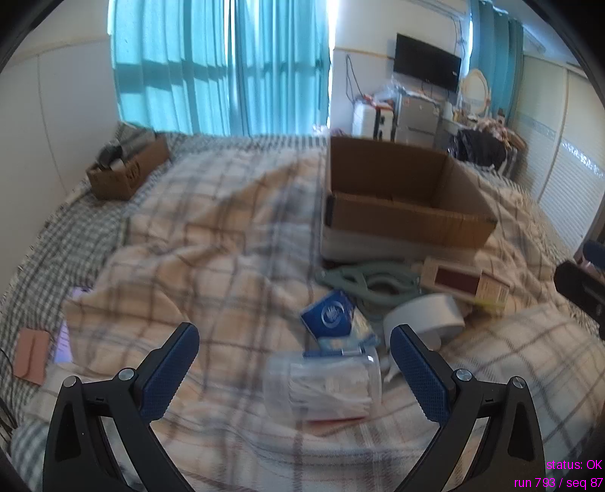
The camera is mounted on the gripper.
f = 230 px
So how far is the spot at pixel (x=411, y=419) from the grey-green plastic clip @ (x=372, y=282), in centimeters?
15.7 cm
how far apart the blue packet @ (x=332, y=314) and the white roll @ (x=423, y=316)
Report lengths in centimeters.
8.8 cm
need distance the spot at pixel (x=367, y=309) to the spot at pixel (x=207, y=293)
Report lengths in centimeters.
18.3 cm
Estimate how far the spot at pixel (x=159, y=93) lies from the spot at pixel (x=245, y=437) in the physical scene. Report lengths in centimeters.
127.0 cm
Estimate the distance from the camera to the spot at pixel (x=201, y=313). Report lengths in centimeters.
24.7 cm
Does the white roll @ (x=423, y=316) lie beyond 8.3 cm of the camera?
yes
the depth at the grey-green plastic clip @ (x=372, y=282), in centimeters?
25.2 cm
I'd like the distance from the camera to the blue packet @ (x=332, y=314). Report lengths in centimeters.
22.3 cm
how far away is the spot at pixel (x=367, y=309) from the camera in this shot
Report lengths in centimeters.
24.3 cm
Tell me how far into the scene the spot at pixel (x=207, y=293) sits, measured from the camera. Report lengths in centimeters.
25.7 cm
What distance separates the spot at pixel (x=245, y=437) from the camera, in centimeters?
13.0 cm
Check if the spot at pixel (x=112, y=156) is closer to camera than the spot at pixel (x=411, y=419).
no
